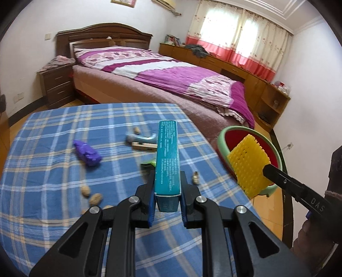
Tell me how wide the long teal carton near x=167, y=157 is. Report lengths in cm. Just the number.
2.0

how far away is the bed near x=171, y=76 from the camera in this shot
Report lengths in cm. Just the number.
91.1

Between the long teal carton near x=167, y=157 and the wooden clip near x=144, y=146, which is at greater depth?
wooden clip

